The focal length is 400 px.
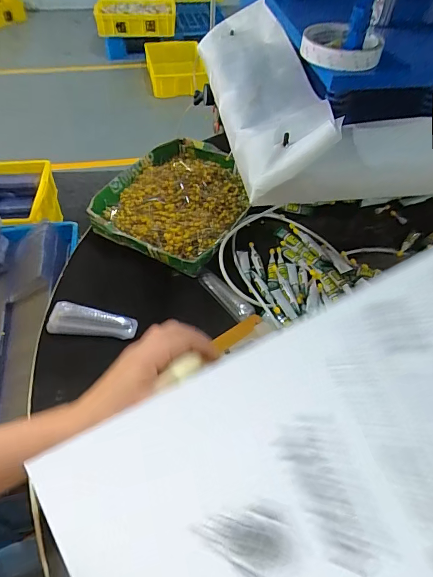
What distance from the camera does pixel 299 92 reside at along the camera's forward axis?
1.794 feet

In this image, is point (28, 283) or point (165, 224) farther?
point (28, 283)

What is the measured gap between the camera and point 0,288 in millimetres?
790

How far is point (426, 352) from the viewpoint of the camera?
0.530 ft

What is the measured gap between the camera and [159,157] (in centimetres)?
71.6

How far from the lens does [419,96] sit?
49.8cm

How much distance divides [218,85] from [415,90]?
0.895ft

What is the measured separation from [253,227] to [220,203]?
0.221 ft

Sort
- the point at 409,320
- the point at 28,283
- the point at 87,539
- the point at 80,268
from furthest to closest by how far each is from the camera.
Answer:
the point at 28,283
the point at 80,268
the point at 409,320
the point at 87,539

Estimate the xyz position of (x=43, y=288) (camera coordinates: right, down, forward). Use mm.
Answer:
(-326, 0, 756)

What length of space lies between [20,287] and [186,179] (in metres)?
0.377

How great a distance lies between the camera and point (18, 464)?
30.3 cm

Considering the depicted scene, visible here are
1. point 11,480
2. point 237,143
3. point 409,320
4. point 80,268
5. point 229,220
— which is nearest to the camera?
point 409,320

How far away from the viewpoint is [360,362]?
158 millimetres

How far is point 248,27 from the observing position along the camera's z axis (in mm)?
681

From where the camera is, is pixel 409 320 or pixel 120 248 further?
pixel 120 248

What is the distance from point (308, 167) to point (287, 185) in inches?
1.14

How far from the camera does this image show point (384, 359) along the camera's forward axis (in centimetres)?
16.0

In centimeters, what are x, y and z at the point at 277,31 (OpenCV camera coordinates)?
(9.7, -40.8, 63.7)

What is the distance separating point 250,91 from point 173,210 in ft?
0.651

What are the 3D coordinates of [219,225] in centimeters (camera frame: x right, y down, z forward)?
(0.5, -9.8, 62.5)

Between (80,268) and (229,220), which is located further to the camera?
(229,220)

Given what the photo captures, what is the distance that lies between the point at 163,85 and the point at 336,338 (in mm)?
2870
